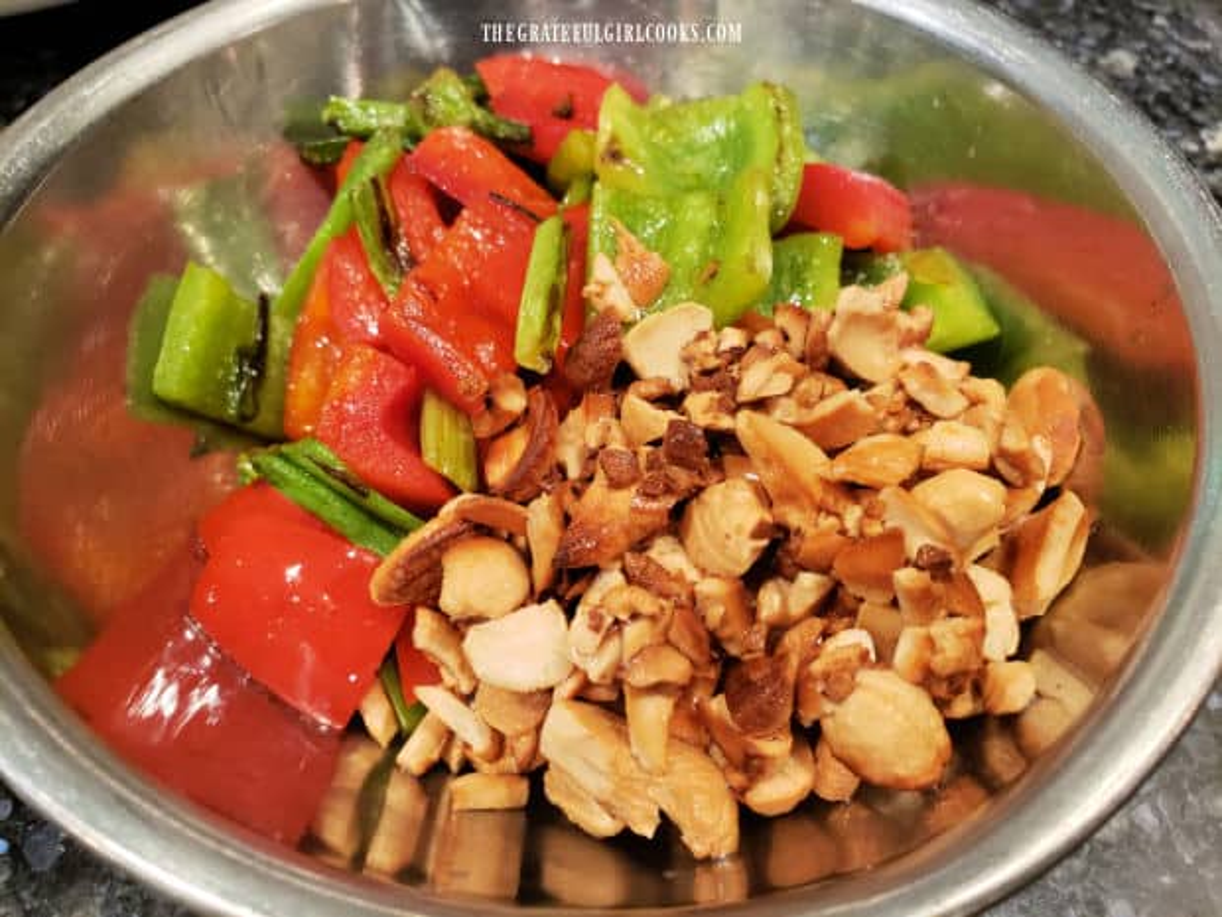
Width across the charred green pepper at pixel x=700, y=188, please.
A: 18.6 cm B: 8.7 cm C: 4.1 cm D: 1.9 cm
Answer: C: 4.1 cm
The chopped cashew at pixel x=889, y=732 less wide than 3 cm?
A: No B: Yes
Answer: B: Yes
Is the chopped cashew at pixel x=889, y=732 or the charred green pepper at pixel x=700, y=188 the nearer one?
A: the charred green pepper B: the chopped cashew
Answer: B: the chopped cashew
